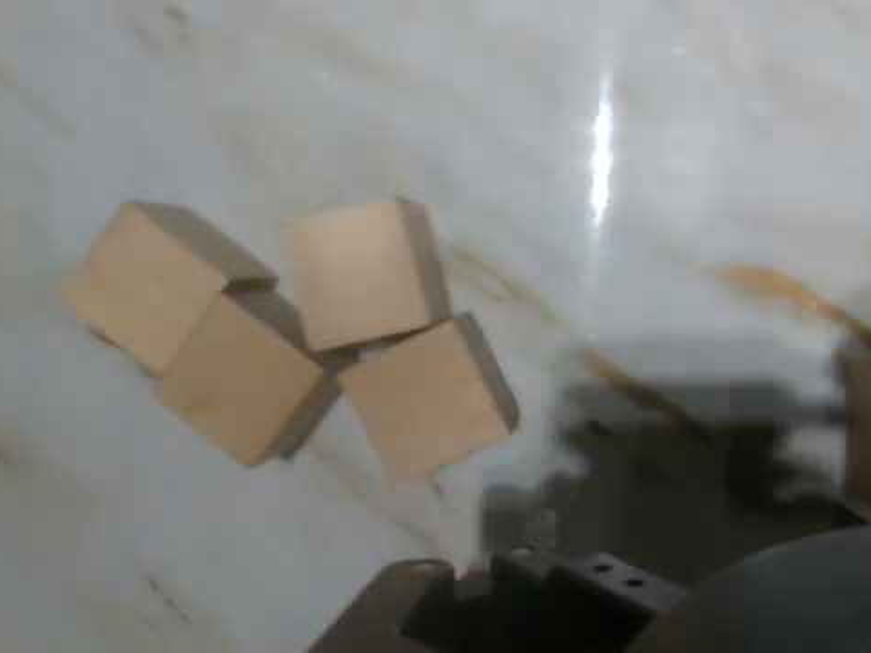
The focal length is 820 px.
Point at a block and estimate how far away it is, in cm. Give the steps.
Pixel: (164, 262)
Edge pixels: (121, 347), (211, 226)
Size in the image = √((211 - 121)² + (347 - 226)²) = 151 px
True size ≈ 6.2 cm
Distance = focal length · true size / size in the image = 820 · 6.2 / 151 = 33.7 cm
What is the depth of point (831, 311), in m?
0.345
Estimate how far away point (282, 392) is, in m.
0.312
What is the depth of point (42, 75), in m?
0.361
